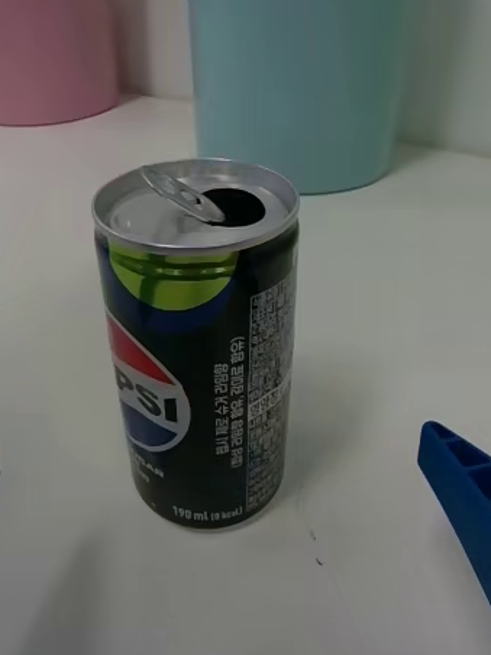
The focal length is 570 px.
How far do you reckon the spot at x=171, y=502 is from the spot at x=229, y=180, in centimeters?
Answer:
That's roughly 9.9cm.
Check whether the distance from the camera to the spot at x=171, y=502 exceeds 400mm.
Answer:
No
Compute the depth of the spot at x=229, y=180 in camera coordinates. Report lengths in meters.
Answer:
Around 0.156m.
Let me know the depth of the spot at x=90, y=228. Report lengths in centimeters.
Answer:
Maybe 34.9cm.
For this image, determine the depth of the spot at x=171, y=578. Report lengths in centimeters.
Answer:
That's 17.2cm.
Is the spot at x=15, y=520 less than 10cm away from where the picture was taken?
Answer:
No
